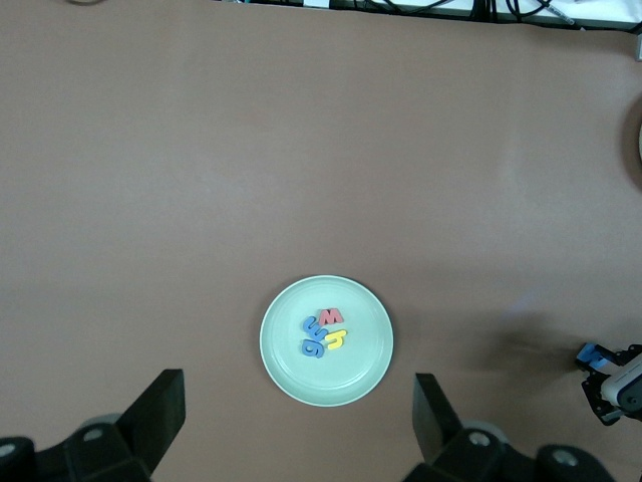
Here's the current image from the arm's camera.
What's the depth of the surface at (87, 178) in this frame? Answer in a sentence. The surface at (87, 178) has a depth from the camera of 59.9 centimeters.
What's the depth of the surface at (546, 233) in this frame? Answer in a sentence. The surface at (546, 233) has a depth from the camera of 59.7 centimeters.
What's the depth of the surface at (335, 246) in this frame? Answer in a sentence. The surface at (335, 246) has a depth from the camera of 60.1 centimeters.
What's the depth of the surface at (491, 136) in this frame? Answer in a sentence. The surface at (491, 136) has a depth from the camera of 59.3 centimeters.
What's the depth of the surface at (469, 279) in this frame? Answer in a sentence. The surface at (469, 279) has a depth from the camera of 60.1 centimeters.
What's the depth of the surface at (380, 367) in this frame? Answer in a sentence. The surface at (380, 367) has a depth from the camera of 58.6 centimeters.
